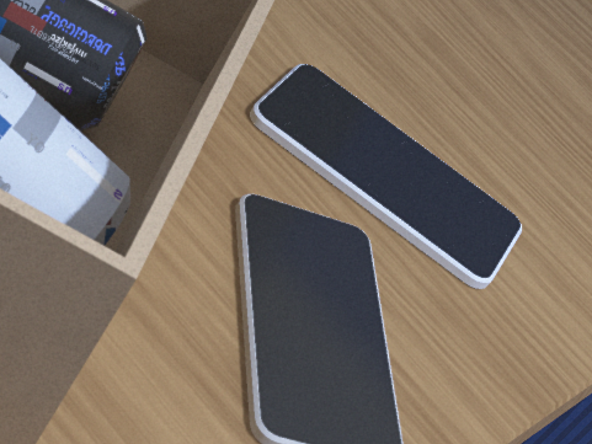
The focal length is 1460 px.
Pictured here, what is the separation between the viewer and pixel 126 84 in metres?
0.752

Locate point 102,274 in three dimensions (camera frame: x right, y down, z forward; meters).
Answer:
(-0.064, 0.018, 0.484)

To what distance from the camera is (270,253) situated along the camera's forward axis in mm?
704

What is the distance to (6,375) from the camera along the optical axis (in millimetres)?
522

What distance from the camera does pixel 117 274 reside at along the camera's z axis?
19.00 inches

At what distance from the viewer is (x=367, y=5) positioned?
3.060ft

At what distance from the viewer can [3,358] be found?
0.517 meters

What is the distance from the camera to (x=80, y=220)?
554 millimetres

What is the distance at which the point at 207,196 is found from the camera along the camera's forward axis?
0.725m

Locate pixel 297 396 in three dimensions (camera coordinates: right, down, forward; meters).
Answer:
(0.001, 0.077, 0.645)
